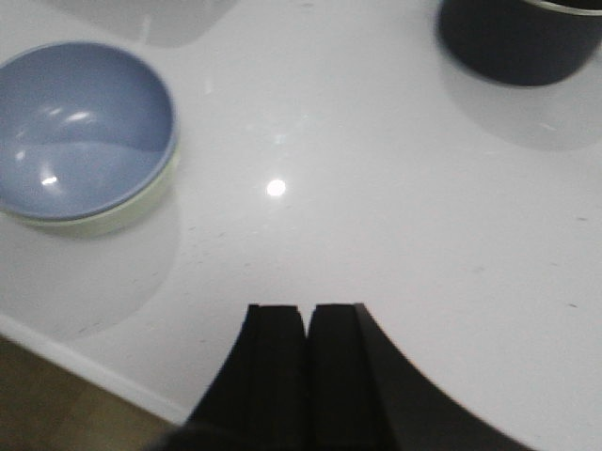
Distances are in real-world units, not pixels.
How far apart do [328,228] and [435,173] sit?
11.0 cm

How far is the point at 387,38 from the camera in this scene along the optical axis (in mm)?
483

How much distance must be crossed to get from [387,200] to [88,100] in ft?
0.815

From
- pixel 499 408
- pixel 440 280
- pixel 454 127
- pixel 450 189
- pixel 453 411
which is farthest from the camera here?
pixel 454 127

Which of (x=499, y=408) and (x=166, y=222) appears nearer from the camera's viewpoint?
(x=499, y=408)

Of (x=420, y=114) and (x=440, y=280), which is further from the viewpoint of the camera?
(x=420, y=114)

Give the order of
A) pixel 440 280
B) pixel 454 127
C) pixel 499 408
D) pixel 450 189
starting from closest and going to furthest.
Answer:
pixel 499 408 → pixel 440 280 → pixel 450 189 → pixel 454 127

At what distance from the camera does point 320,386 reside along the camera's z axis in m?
0.087

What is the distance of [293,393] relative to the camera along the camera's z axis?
0.082m

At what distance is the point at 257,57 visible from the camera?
45.7cm

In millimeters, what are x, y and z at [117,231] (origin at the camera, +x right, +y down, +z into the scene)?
(-136, 13, 351)

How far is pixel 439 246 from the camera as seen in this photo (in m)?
0.364

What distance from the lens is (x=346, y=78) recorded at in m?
0.451

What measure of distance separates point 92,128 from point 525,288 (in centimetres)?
35.4

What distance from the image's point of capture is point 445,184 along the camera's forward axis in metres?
0.394

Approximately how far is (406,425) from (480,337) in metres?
0.285

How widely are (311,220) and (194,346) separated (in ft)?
0.423

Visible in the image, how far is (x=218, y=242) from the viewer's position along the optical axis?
352 millimetres

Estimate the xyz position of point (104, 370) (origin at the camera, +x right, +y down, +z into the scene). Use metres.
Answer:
(-0.125, 0.101, 0.302)

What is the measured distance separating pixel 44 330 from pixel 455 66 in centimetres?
42.8

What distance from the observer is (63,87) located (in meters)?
0.349

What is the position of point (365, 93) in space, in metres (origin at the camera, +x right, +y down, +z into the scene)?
(0.064, -0.115, 0.442)

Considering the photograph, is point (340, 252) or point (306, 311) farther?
point (340, 252)
